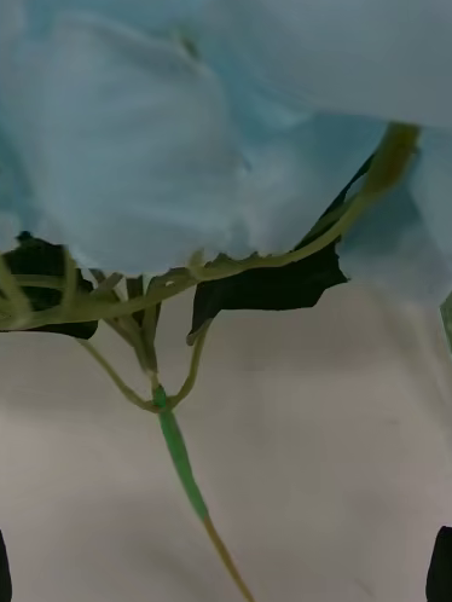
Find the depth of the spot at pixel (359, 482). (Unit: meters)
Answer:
0.171
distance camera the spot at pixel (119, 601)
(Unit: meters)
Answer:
0.173
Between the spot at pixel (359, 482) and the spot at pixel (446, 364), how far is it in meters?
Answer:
0.053
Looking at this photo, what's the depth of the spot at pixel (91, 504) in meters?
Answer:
0.165
